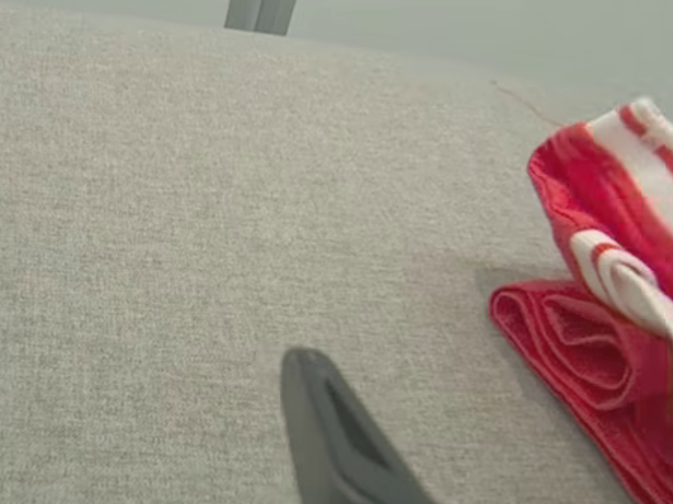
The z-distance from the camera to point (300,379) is 10.0 cm.
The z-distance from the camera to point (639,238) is 23.2 cm.
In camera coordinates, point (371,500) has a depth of 7.9 cm.
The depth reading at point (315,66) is 41.8 cm.
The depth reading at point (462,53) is 87.7 cm.
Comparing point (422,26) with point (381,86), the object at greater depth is point (422,26).
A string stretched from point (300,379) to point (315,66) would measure 33.9 cm.
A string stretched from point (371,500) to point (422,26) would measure 81.5 cm.
